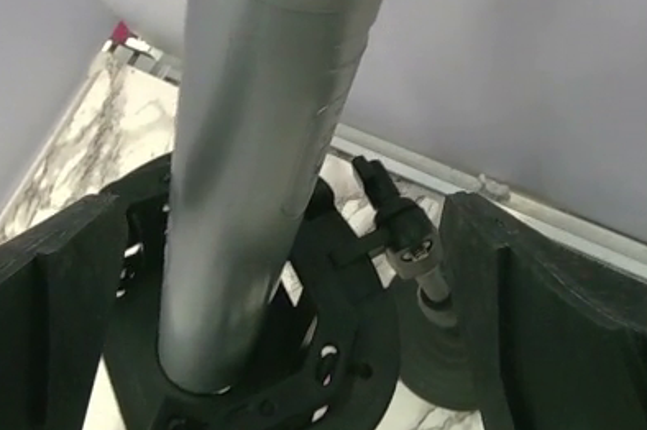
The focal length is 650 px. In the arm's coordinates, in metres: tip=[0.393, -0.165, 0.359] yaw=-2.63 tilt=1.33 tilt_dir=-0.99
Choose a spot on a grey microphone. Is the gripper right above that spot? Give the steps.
Grey microphone: at (270, 58)
Where the gripper would land: (281, 211)
Offset right in the image: about 0.015 m
Offset up in the image: about 0.010 m
Image right, in the arm's axes = (cos(yaw), sin(yaw)) = (cos(-2.63), sin(-2.63)) = (-0.872, -0.490)
Image up, in the arm's axes = (-sin(yaw), cos(yaw)) = (0.490, -0.872)
Move = offset right * image right + offset up * image up = 0.015 * (-0.872, -0.490) + 0.010 * (0.490, -0.872) = (-0.008, -0.016) m
Goal = tip + move = (0.393, -0.165) + (-0.008, -0.016) = (0.385, -0.181) m
Length of the move = sqrt((-0.008)^2 + (-0.016)^2) = 0.018 m
Lined up (within 0.02 m)? 0.018 < 0.02, so yes
